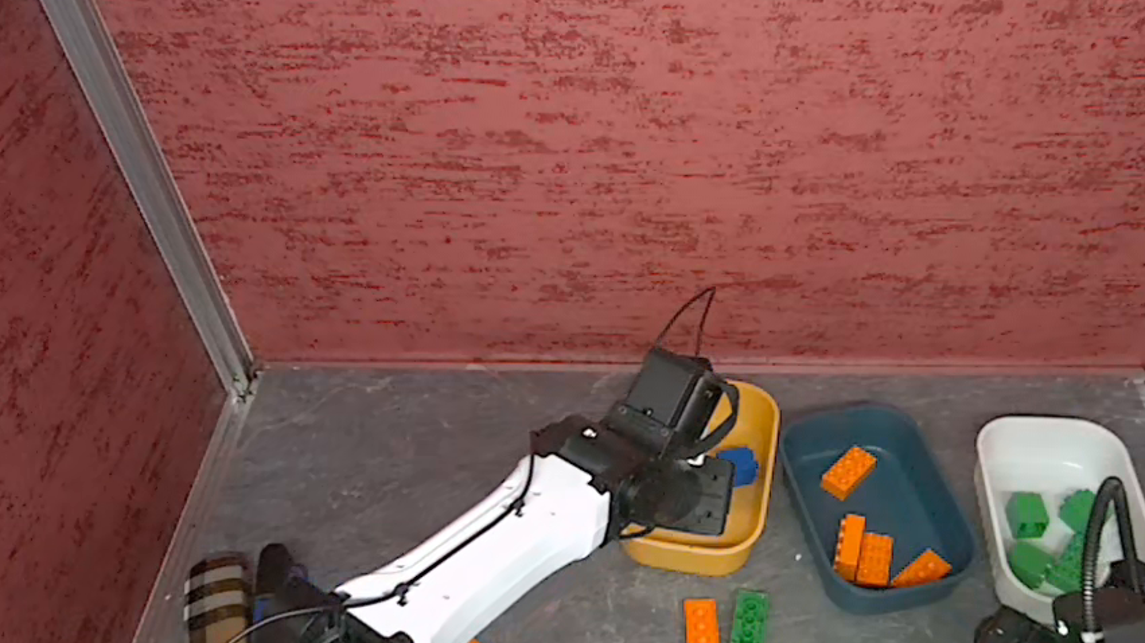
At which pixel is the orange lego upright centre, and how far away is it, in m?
(704, 635), 0.994 m
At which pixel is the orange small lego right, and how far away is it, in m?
(875, 568), 1.041 m
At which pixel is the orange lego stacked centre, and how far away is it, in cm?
(848, 540), 104.7 cm
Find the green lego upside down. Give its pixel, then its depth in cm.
(752, 608), 100.3 cm
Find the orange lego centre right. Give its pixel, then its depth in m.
(929, 566), 1.043 m
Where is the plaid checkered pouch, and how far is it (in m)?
(217, 588), 0.982 m
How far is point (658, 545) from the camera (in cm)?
99.8
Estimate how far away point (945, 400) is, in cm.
121.7
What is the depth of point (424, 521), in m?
1.090
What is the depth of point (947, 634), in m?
1.008
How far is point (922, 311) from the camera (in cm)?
120.0
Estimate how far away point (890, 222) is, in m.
1.094
